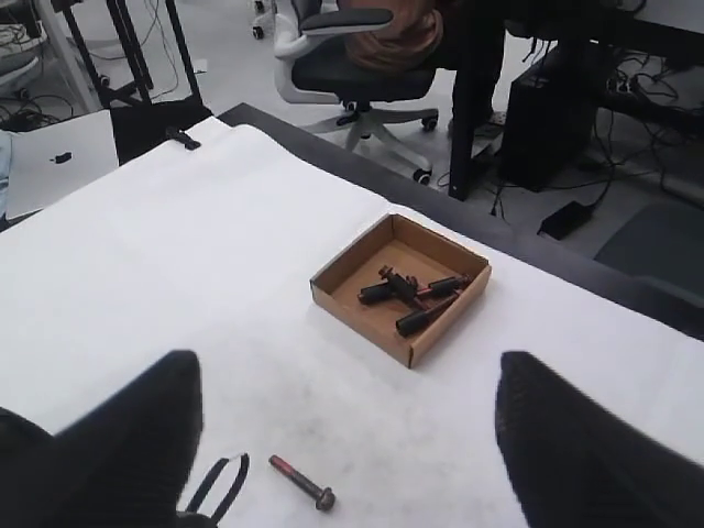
The scene depth at the cardboard box is 70.9 centimetres.
The real-world width of the cardboard box is close to 15.7 centimetres.
Going straight from the cardboard box at <397, 242> to the bolt at <323, 497> covers 33.3 centimetres.
